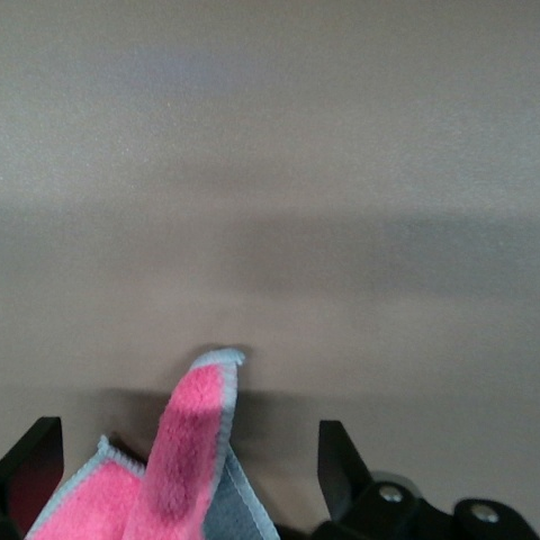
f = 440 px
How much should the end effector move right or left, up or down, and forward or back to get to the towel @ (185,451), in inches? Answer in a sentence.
0.1 inches to the left, 0.1 inches down and 0.5 inches back to get there.
